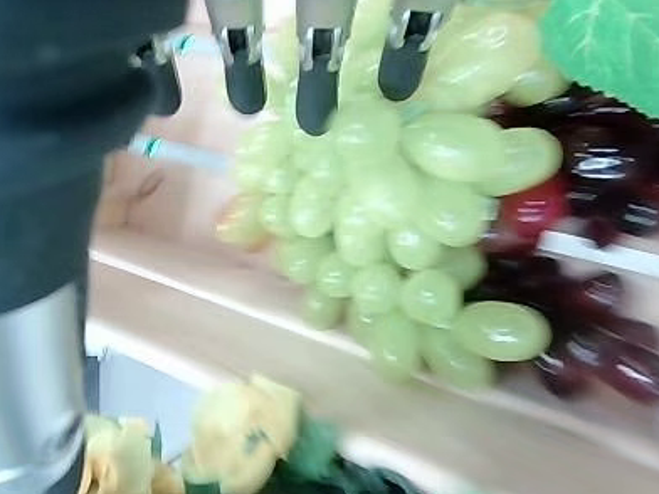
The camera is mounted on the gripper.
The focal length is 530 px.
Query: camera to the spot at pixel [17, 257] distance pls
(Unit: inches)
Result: Roughly 2.2 in from the viewpoint.
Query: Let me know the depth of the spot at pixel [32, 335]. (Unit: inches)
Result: 2.5 in or so.
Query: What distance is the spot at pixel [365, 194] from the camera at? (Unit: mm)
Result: I'd say 187 mm.
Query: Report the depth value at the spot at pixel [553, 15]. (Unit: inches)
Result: The depth is 5.9 in.
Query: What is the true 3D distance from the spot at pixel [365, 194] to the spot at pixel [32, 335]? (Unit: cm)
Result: I get 13.6 cm.
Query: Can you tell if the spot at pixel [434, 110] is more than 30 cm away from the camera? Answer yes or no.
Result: No.
